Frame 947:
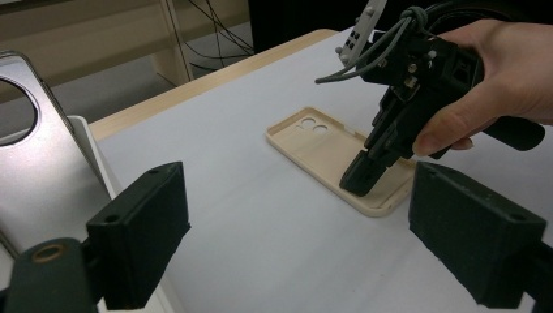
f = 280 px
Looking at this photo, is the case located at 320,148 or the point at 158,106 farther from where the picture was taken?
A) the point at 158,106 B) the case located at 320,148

A

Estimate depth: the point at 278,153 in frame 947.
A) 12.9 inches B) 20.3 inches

A

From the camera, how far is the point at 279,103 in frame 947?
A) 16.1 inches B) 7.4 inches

A

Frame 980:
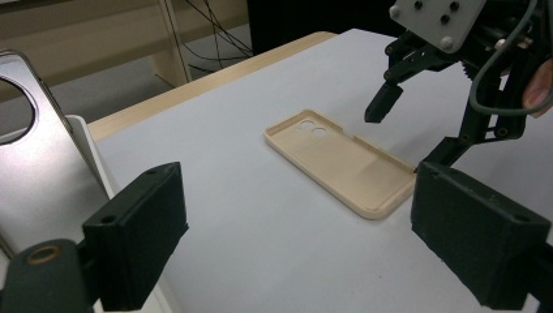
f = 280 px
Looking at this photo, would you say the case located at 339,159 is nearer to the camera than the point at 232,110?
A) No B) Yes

B

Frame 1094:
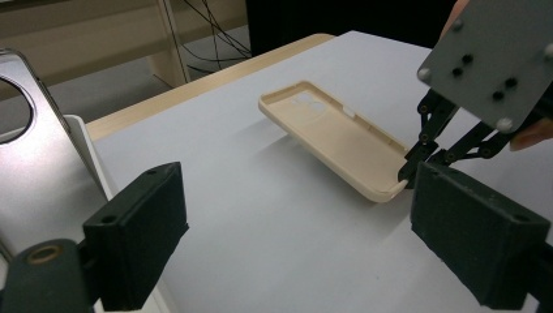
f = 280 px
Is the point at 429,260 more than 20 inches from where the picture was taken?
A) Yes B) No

B

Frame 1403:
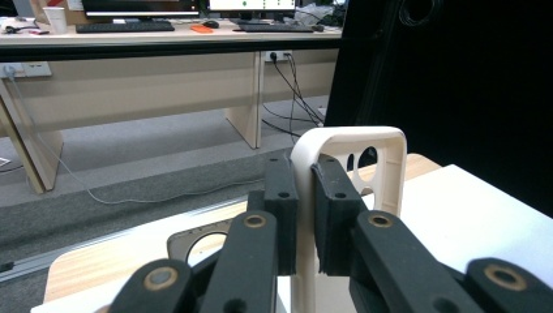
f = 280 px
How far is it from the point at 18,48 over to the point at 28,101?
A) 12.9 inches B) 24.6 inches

B

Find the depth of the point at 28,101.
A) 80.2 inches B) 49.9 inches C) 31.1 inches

B

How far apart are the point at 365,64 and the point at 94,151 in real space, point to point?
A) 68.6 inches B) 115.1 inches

A

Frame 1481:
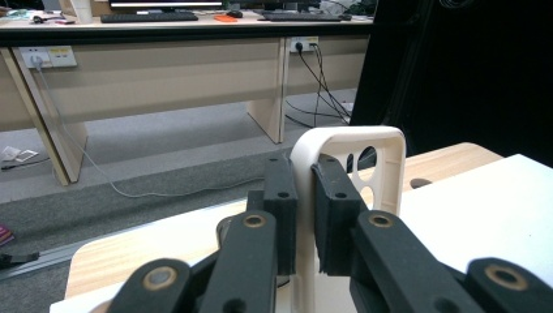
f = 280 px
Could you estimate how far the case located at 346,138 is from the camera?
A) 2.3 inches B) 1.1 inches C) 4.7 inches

C

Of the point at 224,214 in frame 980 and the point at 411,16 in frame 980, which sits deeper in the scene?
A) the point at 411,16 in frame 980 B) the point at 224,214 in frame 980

B

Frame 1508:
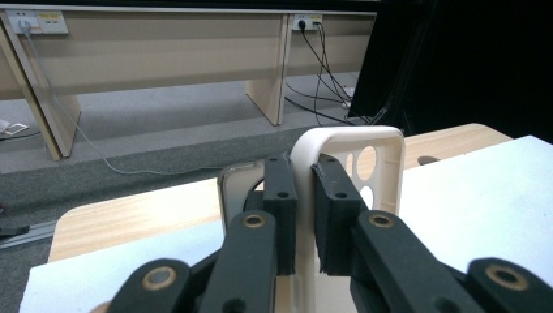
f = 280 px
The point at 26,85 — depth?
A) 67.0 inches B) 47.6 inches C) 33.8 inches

B

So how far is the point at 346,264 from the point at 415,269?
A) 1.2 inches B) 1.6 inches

A

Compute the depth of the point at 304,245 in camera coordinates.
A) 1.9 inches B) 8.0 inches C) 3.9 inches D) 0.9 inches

C

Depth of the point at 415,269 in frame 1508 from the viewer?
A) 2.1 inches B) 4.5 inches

A

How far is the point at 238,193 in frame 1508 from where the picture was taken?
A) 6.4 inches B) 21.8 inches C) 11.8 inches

A

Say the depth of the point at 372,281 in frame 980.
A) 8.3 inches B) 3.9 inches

A

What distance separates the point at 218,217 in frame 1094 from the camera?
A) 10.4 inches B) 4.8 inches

A

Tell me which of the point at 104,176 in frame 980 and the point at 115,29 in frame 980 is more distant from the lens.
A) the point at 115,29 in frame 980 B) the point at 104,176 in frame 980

A

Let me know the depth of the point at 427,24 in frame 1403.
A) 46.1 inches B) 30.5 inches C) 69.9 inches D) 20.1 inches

A

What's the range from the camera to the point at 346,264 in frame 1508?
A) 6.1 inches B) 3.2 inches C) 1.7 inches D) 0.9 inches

B

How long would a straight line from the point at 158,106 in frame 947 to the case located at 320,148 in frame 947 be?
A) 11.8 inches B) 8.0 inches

A

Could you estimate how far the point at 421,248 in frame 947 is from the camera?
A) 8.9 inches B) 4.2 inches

A

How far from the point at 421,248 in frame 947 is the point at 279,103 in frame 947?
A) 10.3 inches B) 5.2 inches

A

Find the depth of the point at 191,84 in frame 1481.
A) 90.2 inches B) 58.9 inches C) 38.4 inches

B

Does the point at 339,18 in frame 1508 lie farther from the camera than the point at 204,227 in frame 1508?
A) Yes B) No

A

